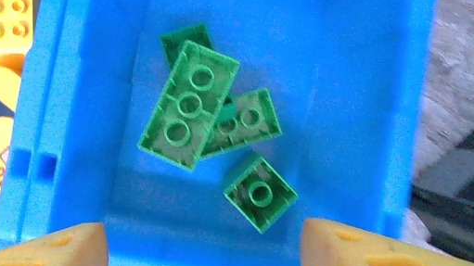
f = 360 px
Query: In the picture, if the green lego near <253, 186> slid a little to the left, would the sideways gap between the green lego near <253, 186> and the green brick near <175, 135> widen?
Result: no
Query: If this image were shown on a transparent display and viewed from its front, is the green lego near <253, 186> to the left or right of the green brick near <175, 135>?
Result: right
